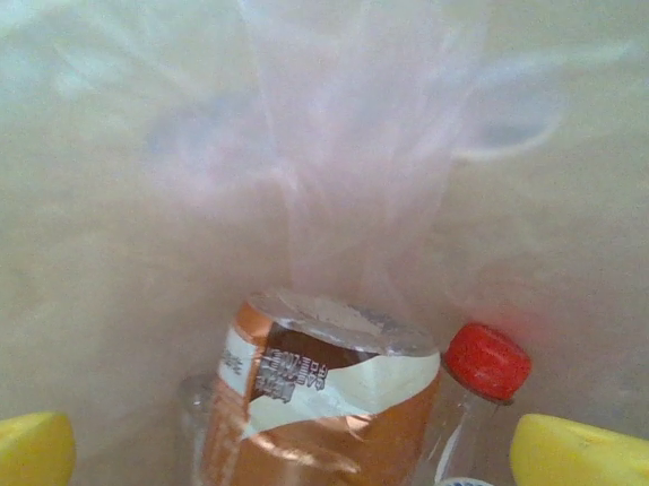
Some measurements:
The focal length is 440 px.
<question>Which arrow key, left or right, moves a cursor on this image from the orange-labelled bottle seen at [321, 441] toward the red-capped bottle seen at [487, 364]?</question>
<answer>right</answer>
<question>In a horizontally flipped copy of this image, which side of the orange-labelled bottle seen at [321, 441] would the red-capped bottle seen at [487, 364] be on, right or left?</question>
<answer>left</answer>
